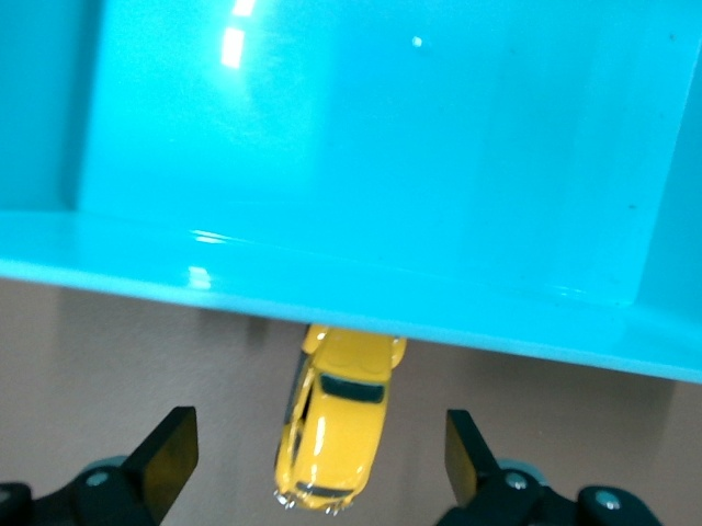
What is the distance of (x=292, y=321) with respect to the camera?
0.212 m

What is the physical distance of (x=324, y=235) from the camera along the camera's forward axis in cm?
20.9

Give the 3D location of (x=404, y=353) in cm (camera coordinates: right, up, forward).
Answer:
(2.6, -4.7, 22.3)

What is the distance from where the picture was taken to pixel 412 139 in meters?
0.211

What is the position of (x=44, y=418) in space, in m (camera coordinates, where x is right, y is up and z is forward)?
(-0.146, -0.072, 0.198)

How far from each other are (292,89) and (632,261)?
0.672 ft

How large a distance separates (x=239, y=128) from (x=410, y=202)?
0.090 metres

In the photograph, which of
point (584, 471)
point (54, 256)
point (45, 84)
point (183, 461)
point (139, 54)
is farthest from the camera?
point (584, 471)

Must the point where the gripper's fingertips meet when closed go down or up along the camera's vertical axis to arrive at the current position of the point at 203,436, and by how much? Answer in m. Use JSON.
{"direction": "down", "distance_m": 0.026}

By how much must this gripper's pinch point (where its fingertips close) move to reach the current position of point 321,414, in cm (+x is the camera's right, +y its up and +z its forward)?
(-0.3, -0.6, 2.2)

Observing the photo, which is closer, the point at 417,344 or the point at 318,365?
the point at 318,365

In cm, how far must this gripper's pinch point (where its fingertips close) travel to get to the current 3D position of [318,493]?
5.3

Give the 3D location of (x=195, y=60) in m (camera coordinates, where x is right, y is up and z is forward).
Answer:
(-0.072, 0.093, 0.193)

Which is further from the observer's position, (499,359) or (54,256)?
(499,359)

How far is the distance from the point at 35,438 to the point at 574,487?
0.940 ft

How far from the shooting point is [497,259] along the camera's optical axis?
8.82 inches

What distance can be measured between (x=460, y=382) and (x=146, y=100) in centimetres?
20.9

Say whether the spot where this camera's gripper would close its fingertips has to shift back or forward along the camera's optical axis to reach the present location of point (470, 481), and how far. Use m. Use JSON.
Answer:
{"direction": "back", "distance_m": 0.047}

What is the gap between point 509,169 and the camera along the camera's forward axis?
0.722 ft

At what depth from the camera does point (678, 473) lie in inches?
10.01

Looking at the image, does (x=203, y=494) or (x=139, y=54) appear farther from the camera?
(x=203, y=494)

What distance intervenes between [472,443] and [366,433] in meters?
0.075

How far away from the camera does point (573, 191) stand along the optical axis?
0.743 feet

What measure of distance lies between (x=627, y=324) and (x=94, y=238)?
0.234 meters

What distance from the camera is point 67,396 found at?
199 millimetres

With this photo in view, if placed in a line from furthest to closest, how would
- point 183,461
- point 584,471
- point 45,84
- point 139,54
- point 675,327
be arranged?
point 584,471, point 675,327, point 139,54, point 45,84, point 183,461

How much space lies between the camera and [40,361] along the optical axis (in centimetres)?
19.6
